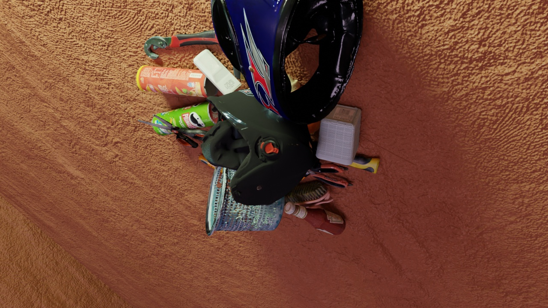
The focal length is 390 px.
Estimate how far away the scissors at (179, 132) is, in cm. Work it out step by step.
Edges: (138, 119), (201, 140)
Actual span across the line of sight ≈ 18.5 cm
Span in the image = √((201 − 138)² + (140 − 119)²) = 66 px
Depth = focal length × actual span ÷ span in the image = 390 × 18.5 ÷ 66 = 109.3 cm
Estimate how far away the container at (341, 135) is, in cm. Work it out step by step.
Edges: (343, 105), (335, 163)
Actual span across the line of sight ≈ 13.7 cm
Span in the image = √((343 − 335)² + (163 − 105)²) = 59 px
Depth = focal length × actual span ÷ span in the image = 390 × 13.7 ÷ 59 = 90.6 cm
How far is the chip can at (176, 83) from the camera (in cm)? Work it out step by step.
Edges: (135, 77), (213, 84)
Actual span across the line of sight ≈ 20.4 cm
Span in the image = √((213 − 135)² + (84 − 77)²) = 78 px
Depth = focal length × actual span ÷ span in the image = 390 × 20.4 ÷ 78 = 102.0 cm
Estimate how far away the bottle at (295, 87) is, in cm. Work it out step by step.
Edges: (287, 74), (314, 134)
Actual span across the line of sight ≈ 15.5 cm
Span in the image = √((314 − 287)² + (134 − 74)²) = 66 px
Depth = focal length × actual span ÷ span in the image = 390 × 15.5 ÷ 66 = 91.6 cm
